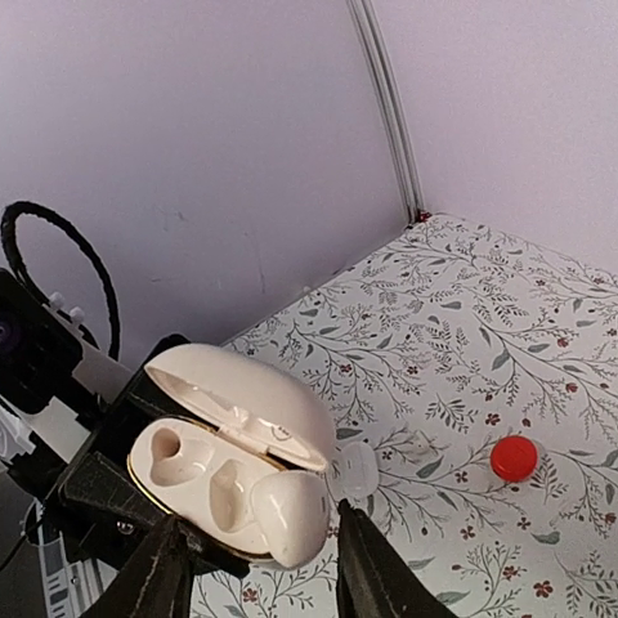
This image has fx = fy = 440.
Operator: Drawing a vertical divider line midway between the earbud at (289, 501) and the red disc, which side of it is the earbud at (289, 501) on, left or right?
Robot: left
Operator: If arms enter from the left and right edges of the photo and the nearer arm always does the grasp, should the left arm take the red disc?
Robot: no
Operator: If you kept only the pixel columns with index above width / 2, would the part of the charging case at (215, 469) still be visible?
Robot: no
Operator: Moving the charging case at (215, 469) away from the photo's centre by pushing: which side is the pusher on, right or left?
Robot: right
